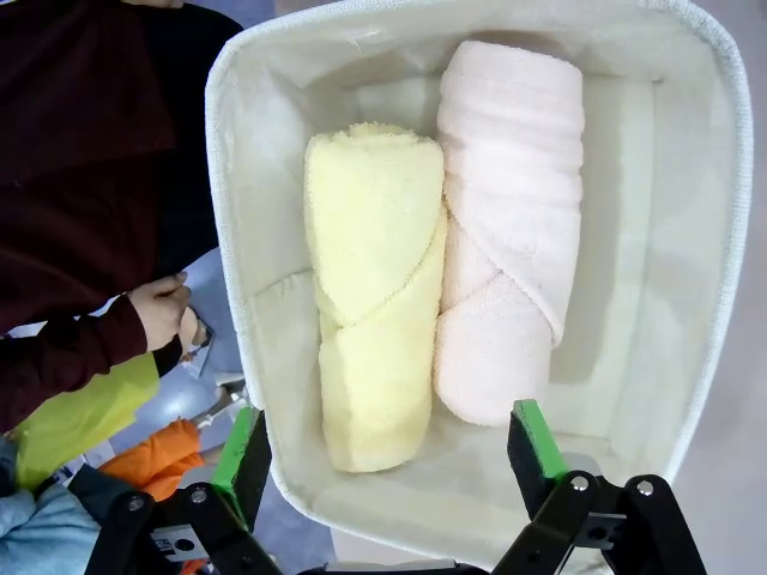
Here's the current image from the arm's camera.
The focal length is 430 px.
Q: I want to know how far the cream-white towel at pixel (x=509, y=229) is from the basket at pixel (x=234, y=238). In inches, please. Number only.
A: 5.3
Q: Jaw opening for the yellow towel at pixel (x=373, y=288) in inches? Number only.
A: 2.6
